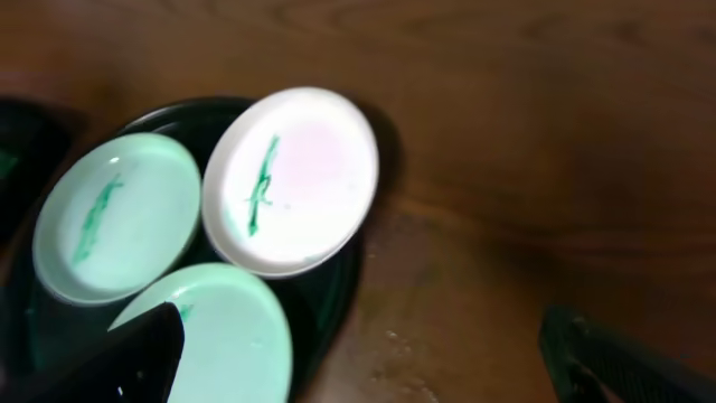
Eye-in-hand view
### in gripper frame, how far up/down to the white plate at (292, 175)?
5.4 centimetres down

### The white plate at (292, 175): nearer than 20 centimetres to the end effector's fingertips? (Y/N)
N

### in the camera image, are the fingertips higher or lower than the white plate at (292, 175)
lower

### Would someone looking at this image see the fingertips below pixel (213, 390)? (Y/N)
N

